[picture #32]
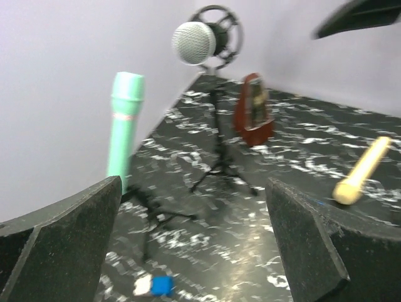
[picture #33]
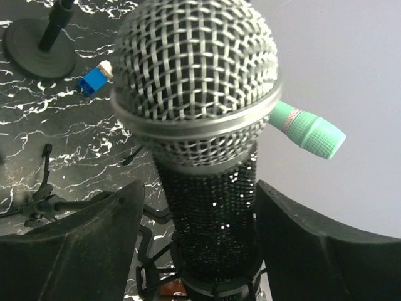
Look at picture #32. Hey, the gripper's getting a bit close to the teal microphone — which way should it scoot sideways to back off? Right.
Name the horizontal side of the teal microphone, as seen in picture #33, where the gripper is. Left.
